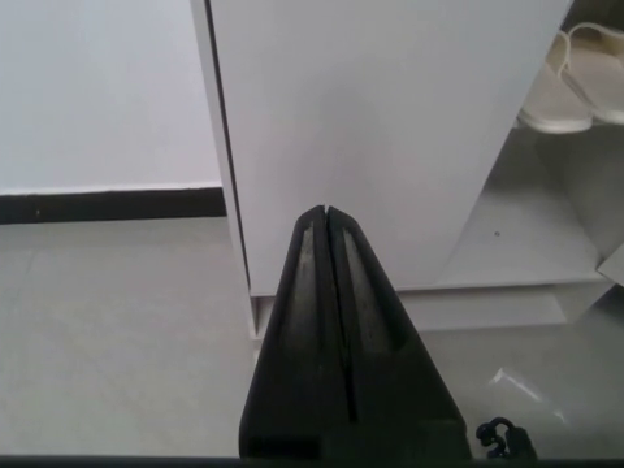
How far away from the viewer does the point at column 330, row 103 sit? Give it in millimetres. 300 millimetres from the camera.
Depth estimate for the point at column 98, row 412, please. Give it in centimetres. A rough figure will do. Around 51 centimetres.
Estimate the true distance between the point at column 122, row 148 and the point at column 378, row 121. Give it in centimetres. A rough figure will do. Somewhere around 42 centimetres.
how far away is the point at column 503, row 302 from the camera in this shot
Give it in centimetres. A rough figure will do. I'd say 62 centimetres.
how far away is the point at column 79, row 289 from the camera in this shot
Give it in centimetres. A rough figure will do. 61 centimetres from the camera.
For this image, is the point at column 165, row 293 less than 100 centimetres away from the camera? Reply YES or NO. YES
